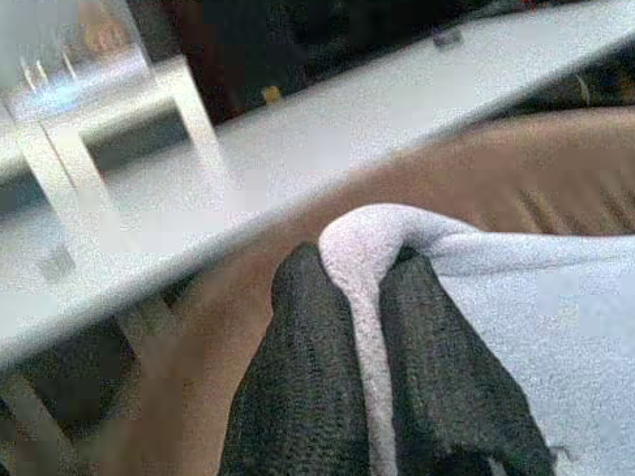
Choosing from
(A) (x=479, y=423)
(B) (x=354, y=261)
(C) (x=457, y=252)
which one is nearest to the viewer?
(A) (x=479, y=423)

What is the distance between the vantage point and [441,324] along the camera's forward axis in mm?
71

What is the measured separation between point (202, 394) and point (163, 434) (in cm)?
4.3

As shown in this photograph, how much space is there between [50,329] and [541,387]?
0.569 m

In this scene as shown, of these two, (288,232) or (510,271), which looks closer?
(510,271)

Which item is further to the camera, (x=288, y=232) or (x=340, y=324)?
(x=288, y=232)

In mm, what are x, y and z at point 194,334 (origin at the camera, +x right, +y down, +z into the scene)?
(-112, 89, 495)

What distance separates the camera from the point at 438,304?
0.244 feet

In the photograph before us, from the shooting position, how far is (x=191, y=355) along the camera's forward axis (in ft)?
1.568

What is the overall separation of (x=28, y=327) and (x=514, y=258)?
590 mm

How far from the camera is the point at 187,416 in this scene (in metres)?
0.430

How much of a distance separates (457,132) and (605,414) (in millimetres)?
736

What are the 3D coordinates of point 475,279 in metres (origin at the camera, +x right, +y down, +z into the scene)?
(0.032, 0.008, 0.108)

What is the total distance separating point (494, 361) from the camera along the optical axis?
0.068m

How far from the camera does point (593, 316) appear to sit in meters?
0.101

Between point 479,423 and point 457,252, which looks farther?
point 457,252

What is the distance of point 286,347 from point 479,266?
5.4cm

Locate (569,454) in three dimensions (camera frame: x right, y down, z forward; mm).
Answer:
(39, 33, 83)

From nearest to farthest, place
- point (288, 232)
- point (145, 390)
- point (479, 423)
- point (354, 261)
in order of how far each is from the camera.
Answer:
point (479, 423) < point (354, 261) < point (145, 390) < point (288, 232)

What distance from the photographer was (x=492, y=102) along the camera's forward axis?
0.868m

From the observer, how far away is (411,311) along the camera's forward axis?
2.87 inches

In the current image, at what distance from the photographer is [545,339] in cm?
9.7

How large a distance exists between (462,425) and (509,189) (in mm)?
594
